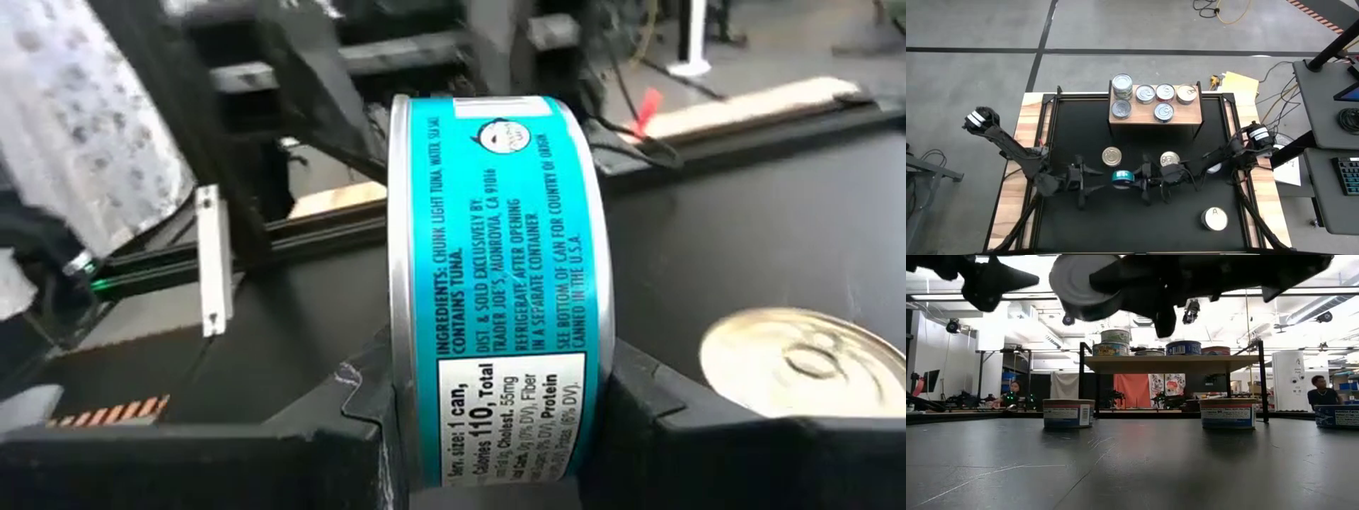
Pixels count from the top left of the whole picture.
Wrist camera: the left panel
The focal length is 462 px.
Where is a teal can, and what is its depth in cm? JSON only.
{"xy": [494, 284], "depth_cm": 6.8}
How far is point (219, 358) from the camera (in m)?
0.399
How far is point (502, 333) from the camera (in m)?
0.068
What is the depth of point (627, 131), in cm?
51.0
